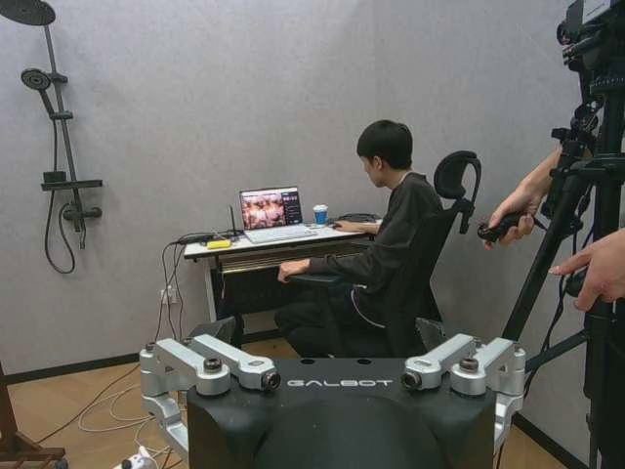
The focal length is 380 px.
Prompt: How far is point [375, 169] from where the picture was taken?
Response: approx. 5 feet

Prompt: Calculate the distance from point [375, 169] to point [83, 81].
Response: approx. 5 feet

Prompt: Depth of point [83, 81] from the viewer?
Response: approx. 7 feet

